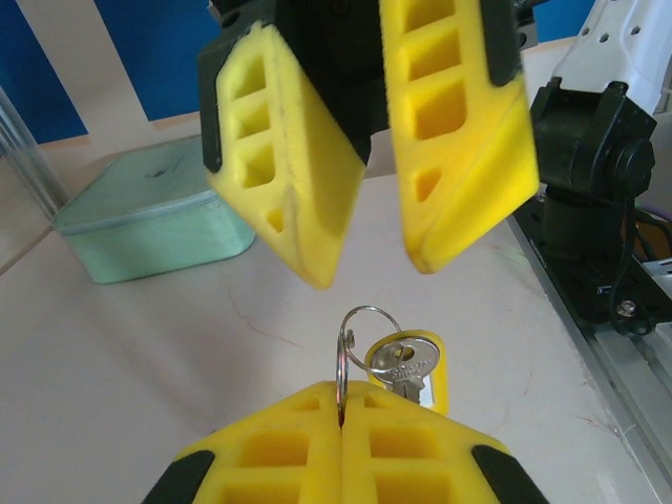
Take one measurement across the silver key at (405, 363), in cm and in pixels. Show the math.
True size ≈ 1.4 cm
Endpoints: (376, 350), (428, 374)
Size in pixels = √((428 − 376)² + (374 − 350)²) = 57 px
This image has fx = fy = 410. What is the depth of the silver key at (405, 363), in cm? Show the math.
Distance = focal length × true size / size in pixels = 410 × 1.4 / 57 = 10.1 cm
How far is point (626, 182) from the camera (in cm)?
28.9
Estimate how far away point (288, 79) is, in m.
0.099
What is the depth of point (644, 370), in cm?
27.9
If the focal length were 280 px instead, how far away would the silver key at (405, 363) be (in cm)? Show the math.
Distance = focal length × true size / size in pixels = 280 × 1.4 / 57 = 6.9 cm
